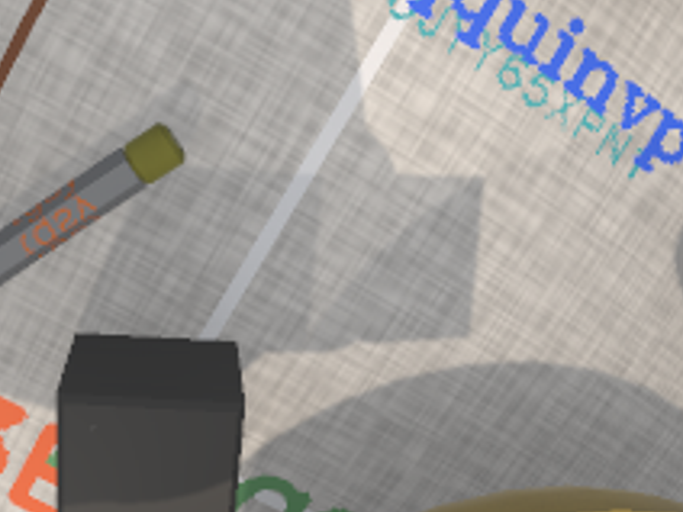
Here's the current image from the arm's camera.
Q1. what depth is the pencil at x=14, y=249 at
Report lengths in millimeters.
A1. 165

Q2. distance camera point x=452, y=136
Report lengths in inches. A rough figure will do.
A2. 7

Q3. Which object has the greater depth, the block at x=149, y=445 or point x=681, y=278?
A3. point x=681, y=278

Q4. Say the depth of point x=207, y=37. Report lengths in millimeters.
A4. 169

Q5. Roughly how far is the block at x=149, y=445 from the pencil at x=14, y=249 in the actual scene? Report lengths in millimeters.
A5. 45

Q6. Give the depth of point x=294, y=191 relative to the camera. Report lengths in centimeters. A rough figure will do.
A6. 18

